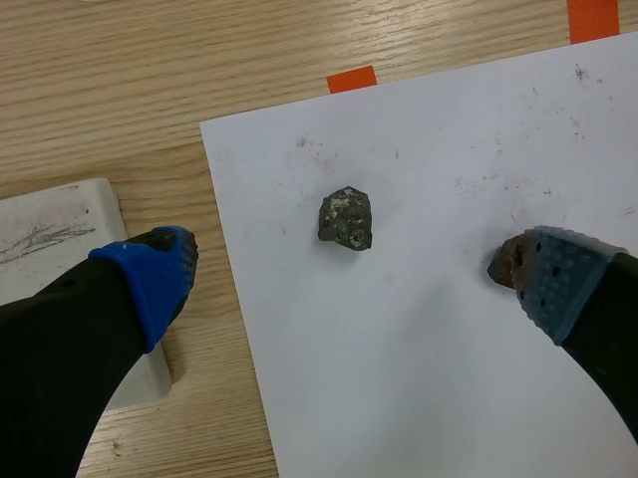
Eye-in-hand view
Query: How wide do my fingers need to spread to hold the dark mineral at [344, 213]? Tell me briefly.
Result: Roughly 2 cm.
